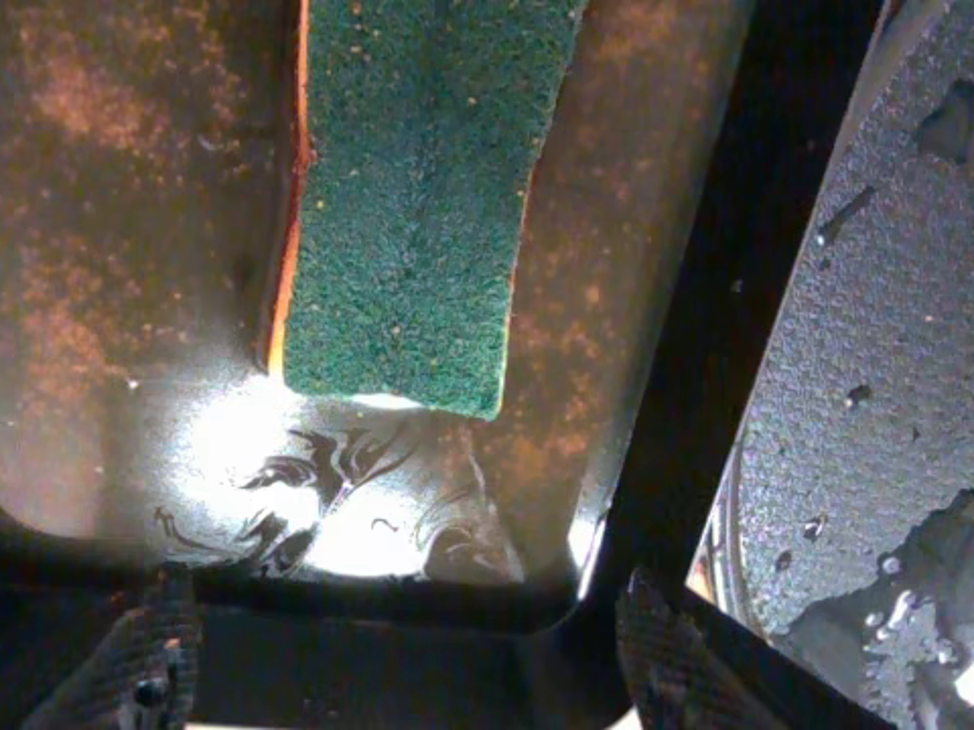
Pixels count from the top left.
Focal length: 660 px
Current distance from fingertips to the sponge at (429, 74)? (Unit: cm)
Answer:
The fingertips are 9.1 centimeters from the sponge at (429, 74).
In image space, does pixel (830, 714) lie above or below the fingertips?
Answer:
In the 2D image, pixel (830, 714) is below the fingertips.
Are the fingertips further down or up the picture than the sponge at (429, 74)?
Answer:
In the picture, the fingertips appear further down.
